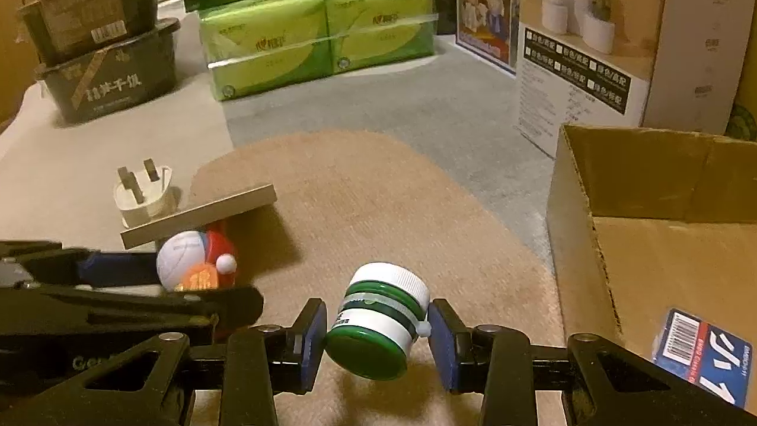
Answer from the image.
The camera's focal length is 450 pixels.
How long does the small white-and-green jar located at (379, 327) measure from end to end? 3.7 cm
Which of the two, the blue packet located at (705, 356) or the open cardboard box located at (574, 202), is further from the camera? the open cardboard box
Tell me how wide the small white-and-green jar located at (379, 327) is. 2.6 cm
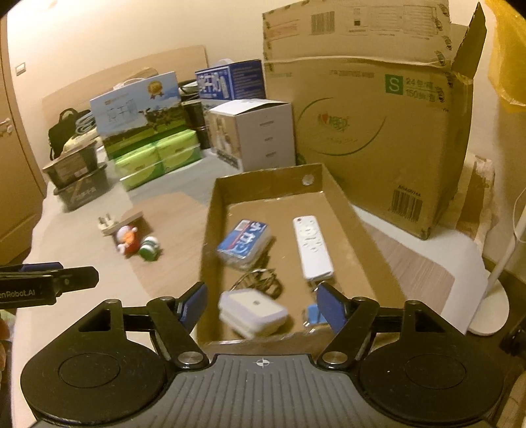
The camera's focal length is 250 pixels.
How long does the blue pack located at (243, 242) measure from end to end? 8.6 cm
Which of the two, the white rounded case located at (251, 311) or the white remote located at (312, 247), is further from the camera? the white remote
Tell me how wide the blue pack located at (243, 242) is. 5.9 cm
